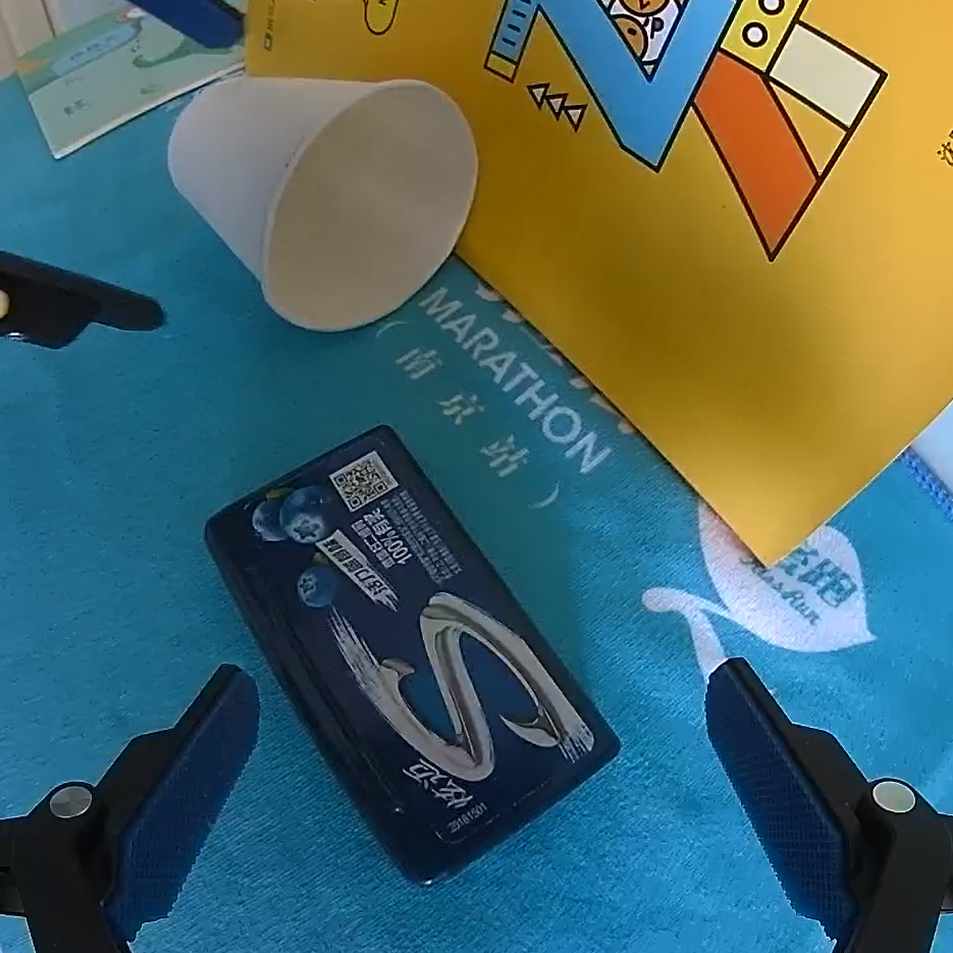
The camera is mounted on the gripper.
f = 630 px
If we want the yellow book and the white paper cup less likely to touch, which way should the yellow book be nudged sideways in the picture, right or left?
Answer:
Right
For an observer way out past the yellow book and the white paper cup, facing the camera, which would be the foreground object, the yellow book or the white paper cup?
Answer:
The white paper cup
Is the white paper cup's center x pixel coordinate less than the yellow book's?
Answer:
Yes
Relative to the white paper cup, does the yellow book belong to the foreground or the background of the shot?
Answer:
The foreground
